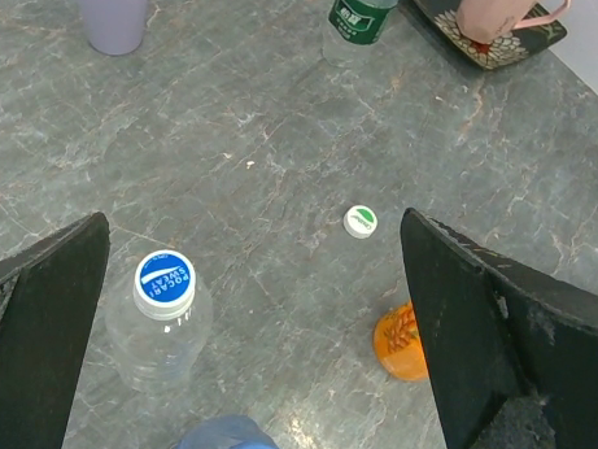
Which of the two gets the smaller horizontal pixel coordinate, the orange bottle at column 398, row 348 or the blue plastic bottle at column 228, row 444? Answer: the blue plastic bottle
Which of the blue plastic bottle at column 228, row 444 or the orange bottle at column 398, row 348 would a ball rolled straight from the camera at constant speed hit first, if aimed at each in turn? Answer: the blue plastic bottle
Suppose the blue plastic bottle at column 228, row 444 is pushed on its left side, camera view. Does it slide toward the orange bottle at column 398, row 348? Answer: yes
